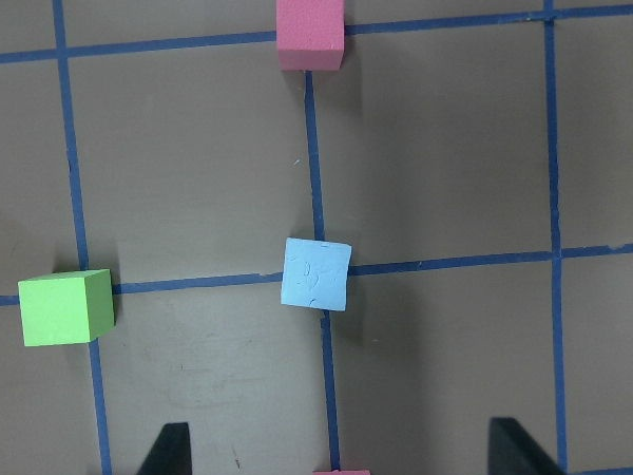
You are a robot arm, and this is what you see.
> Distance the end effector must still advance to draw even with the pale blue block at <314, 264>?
Around 0.299 metres forward.
